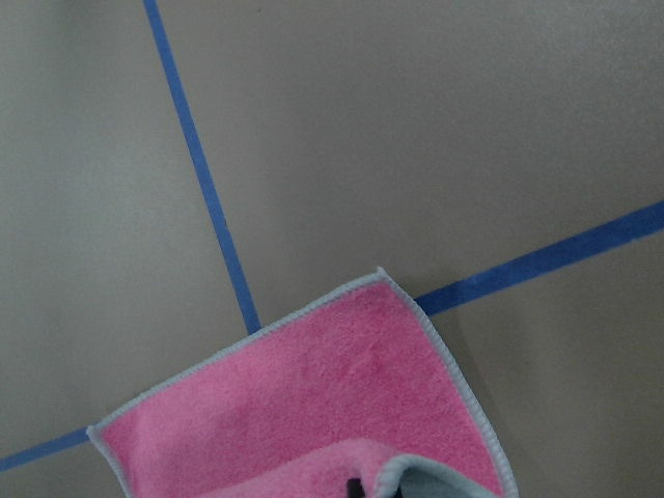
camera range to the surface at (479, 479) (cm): 20.7
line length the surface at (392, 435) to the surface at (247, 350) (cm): 9.3
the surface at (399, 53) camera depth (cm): 23.2
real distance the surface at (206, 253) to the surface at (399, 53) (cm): 15.8
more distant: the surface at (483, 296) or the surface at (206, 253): surface at (206, 253)
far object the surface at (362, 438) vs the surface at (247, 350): surface at (247, 350)
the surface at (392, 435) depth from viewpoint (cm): 22.6
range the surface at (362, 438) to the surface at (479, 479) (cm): 5.6
